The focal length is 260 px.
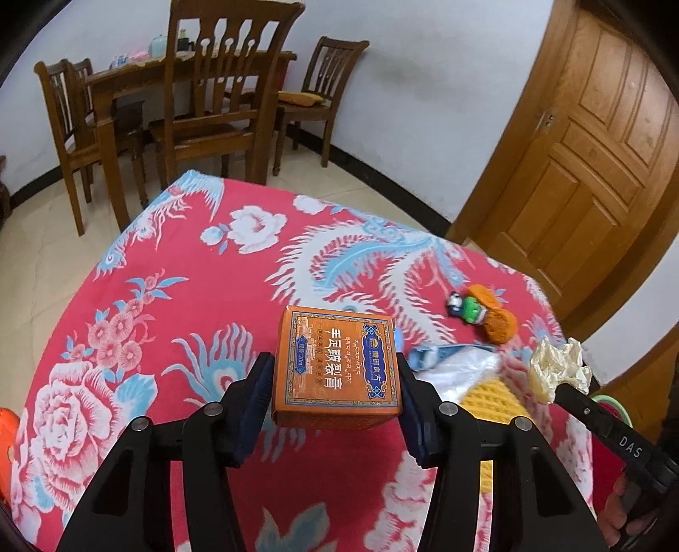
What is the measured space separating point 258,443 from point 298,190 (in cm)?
142.2

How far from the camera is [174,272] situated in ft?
0.625

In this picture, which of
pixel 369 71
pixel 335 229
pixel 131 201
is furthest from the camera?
pixel 369 71

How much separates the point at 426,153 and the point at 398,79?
0.484 meters

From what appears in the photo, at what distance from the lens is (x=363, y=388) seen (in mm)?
94

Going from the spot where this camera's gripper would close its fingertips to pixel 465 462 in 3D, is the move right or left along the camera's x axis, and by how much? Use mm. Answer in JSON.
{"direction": "right", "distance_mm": 35}

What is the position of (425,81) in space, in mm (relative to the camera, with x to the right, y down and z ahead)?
(478, -1100, 993)

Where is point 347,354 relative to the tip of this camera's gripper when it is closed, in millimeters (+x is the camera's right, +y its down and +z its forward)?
(5, -10, -29)

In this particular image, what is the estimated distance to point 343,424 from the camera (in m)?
0.103

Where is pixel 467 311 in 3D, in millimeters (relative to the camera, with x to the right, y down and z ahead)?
(127, 20, 227)

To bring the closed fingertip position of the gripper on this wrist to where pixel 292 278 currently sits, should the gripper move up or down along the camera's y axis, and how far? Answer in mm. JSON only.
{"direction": "up", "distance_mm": 45}

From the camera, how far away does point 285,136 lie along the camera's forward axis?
1876 millimetres

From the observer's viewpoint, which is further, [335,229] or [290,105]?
[290,105]

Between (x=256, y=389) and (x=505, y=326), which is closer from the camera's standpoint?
(x=256, y=389)

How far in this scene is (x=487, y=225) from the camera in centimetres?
134.8

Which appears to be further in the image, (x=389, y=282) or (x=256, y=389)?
(x=389, y=282)

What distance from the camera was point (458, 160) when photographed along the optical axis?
3.635 feet

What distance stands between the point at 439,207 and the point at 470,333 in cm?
128.2

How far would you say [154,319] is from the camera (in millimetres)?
160

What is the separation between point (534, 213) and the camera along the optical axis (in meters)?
1.092

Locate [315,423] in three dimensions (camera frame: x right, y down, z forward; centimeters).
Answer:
(-0.8, 5.8, 10.3)

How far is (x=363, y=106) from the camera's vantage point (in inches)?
52.23

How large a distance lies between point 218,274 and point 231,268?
1.2cm

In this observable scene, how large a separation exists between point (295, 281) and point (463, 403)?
166 millimetres

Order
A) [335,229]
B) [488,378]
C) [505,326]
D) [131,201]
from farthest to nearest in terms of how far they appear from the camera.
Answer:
1. [131,201]
2. [335,229]
3. [505,326]
4. [488,378]

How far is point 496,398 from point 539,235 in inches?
57.25

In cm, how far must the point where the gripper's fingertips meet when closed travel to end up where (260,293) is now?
9.6
